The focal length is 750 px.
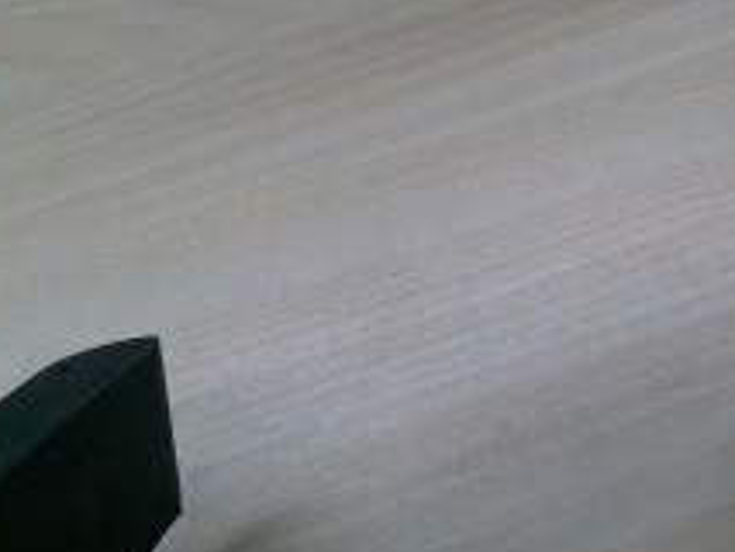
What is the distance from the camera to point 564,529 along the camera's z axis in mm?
138

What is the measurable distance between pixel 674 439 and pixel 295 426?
79mm

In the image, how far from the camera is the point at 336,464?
152 millimetres

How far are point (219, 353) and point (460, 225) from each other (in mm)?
64

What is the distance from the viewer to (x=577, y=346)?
0.16m

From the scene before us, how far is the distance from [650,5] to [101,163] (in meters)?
0.17

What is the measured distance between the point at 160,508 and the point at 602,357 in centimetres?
9.6

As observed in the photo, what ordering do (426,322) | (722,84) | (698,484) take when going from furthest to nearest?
(722,84), (426,322), (698,484)

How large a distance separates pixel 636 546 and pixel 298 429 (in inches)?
2.82

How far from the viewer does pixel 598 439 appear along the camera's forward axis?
0.15 meters

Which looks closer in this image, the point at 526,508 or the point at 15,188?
the point at 526,508

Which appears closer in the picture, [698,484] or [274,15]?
[698,484]

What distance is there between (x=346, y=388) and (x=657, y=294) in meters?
0.07

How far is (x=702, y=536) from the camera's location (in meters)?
0.13

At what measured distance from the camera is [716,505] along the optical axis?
13.6 cm

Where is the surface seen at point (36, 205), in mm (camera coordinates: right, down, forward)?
(-82, -17, 203)

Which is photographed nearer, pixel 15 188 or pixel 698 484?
pixel 698 484

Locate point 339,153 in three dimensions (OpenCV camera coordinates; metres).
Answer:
(-0.006, -0.032, 0.202)

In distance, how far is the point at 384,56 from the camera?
8.74 inches

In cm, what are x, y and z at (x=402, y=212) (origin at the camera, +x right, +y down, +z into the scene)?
(0.9, -1.6, 18.8)

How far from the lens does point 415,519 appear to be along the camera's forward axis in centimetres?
14.3

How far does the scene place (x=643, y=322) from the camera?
0.16 m

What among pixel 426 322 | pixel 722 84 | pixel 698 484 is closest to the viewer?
pixel 698 484
